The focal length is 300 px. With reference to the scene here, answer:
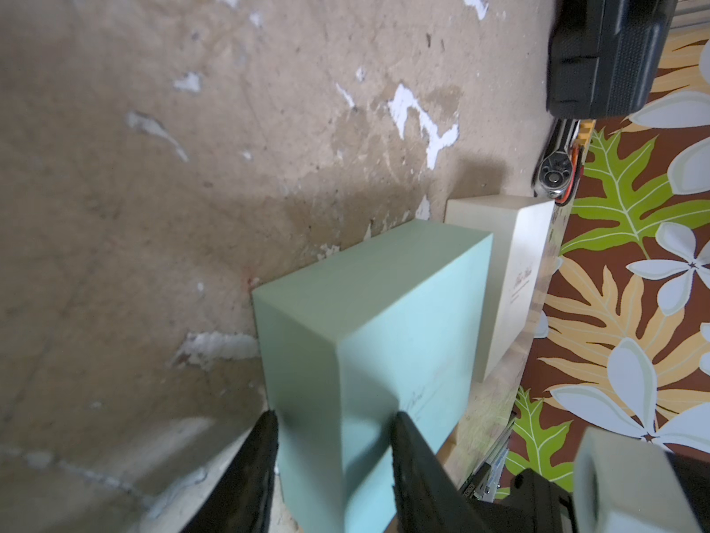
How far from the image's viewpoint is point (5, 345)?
49 mm

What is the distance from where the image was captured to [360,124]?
0.341ft

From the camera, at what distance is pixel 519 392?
65.2 centimetres

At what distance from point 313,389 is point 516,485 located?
16.6 cm

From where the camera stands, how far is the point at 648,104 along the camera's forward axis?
0.576 m

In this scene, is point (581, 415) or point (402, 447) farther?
point (581, 415)

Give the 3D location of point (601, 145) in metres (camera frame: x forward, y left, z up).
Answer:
(0.612, -0.478, 0.221)

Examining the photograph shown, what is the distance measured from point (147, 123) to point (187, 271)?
31mm

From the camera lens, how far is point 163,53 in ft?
0.186

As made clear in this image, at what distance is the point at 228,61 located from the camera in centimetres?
6.6

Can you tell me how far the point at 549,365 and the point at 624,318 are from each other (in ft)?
0.489

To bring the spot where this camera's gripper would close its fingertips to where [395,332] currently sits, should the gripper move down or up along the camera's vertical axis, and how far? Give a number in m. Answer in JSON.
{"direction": "up", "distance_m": 0.033}

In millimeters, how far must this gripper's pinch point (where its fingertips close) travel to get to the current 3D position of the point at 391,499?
37

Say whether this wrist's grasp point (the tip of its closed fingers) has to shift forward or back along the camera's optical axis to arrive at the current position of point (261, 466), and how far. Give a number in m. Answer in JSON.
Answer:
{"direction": "back", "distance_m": 0.022}

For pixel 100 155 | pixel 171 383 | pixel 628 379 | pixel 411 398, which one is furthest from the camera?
pixel 628 379

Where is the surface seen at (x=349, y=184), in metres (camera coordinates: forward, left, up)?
(0.107, 0.002, 0.027)

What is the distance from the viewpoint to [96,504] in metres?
0.067

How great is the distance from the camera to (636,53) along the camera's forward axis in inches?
8.46

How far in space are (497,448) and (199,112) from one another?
664 mm

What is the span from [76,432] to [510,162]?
27.4 cm

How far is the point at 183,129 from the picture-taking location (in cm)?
6.2

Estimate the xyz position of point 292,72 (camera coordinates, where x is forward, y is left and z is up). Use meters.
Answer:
(0.079, 0.017, 0.049)

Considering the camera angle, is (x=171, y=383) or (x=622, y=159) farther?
(x=622, y=159)

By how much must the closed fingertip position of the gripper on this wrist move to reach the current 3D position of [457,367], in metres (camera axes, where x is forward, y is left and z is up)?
(0.035, -0.049, 0.009)

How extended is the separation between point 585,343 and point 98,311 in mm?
737

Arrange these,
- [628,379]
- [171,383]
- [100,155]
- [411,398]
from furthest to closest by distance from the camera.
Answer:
[628,379], [411,398], [171,383], [100,155]

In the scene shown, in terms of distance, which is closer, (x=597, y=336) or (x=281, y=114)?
(x=281, y=114)
